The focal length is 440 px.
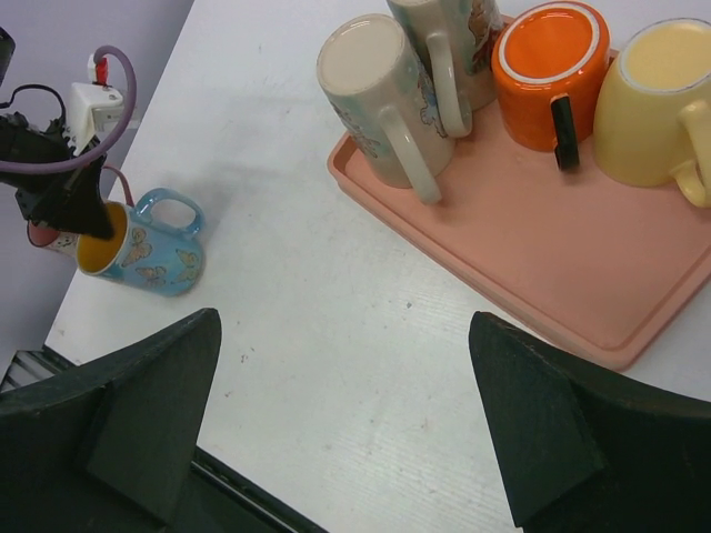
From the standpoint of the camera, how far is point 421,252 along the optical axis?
0.432 metres

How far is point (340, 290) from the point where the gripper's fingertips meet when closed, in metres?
0.310

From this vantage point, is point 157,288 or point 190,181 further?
point 190,181

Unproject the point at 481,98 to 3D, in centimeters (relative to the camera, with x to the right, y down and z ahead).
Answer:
(12.4, -16.1, 42.0)

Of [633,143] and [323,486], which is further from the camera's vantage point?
[323,486]

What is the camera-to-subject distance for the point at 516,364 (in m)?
0.108

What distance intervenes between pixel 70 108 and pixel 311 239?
10.49 inches

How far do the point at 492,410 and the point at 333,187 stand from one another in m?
0.401

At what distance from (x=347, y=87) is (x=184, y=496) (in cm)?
44.7

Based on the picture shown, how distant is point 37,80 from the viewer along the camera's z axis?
609 millimetres

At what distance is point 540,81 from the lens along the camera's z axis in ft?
1.058

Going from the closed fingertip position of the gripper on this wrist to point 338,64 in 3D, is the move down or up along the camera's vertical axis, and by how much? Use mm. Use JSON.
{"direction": "up", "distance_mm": 174}

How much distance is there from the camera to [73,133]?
41.3cm

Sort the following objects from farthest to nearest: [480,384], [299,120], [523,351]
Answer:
[299,120], [480,384], [523,351]

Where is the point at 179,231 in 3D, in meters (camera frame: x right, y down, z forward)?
(-0.209, -0.040, 0.525)

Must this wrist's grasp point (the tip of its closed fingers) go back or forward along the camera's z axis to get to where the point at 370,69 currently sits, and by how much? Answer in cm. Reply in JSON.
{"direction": "forward", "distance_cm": 17.4}

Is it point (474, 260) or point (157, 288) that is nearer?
point (474, 260)

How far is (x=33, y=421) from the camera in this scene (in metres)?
0.061

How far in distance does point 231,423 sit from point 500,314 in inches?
11.97

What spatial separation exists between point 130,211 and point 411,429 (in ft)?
1.203

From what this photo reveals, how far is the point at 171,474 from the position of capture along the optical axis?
109 millimetres

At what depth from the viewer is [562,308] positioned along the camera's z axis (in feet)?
1.157

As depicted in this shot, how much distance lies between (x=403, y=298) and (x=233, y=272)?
0.220m

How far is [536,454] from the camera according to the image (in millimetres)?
97

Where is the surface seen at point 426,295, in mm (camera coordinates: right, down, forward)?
(69, 30, 418)

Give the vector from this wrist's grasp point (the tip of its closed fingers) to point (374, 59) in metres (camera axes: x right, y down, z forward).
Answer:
(0.019, -0.172, 0.175)

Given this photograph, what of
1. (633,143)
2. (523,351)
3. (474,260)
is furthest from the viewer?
(474,260)
